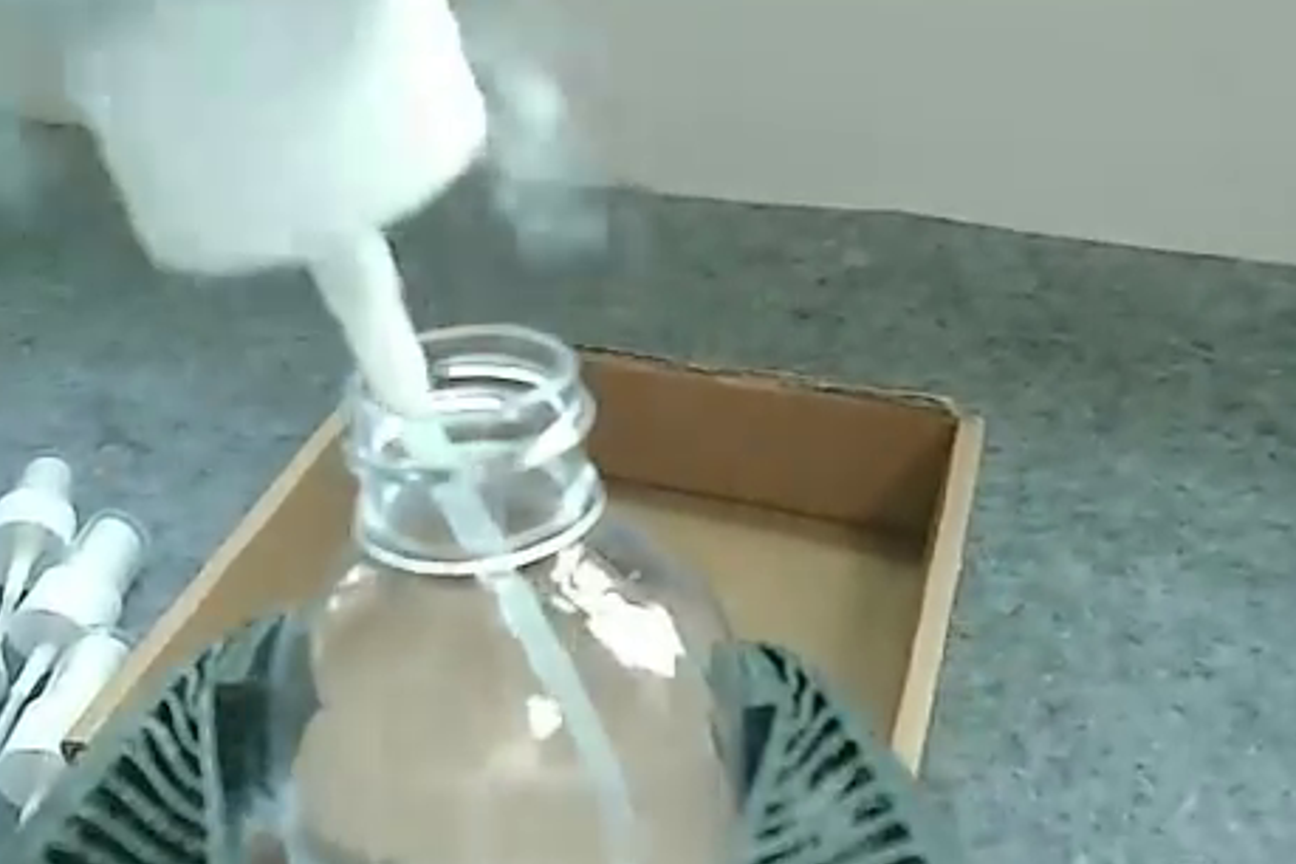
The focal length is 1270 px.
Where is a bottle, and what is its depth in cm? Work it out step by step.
Location: (506, 735)
Edges: (275, 708), (729, 708)
Size in the image = 729 - 275 = 454 px
Actual size: about 3.7 cm
Depth = focal length * actual size / size in the image = 1270 * 3.7 / 454 = 10.4 cm
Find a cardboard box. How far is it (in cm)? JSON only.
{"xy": [814, 498], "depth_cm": 32.6}
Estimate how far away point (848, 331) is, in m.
0.400
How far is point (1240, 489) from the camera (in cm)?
33.0
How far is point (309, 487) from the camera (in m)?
0.301
